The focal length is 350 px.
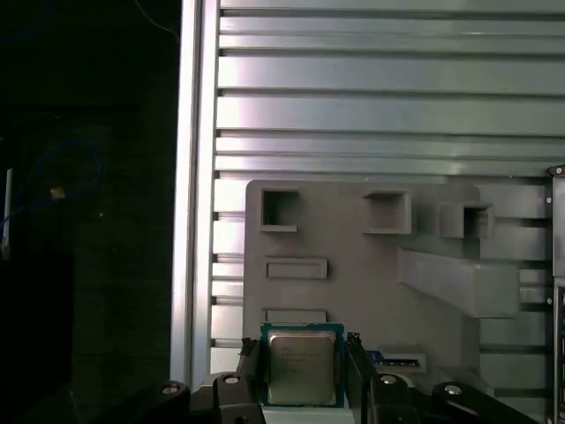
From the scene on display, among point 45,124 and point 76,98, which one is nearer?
point 45,124

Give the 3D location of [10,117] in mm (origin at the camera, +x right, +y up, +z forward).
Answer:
(-888, 323, 1124)

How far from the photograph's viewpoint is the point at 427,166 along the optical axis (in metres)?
0.332

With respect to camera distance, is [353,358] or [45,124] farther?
[45,124]

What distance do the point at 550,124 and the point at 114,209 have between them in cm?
119.9

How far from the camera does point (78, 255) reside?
46.60 inches

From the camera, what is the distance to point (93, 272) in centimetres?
118.0

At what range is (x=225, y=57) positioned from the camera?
34.0 centimetres

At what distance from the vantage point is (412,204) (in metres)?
0.323

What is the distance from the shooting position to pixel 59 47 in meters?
1.215

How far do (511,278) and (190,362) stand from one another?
11.03 inches

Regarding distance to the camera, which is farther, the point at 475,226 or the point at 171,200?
the point at 171,200

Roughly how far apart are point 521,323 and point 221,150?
12.92 inches

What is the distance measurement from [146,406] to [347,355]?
0.261ft

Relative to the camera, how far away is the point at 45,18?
122.1 centimetres

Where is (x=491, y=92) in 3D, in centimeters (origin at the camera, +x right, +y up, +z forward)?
(20.1, 12.0, 33.3)

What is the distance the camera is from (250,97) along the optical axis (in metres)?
0.338

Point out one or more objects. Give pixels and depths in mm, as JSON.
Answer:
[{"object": "grey plastic fixture", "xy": [353, 292], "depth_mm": 321}, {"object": "cpu", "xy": [302, 366], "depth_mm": 148}]
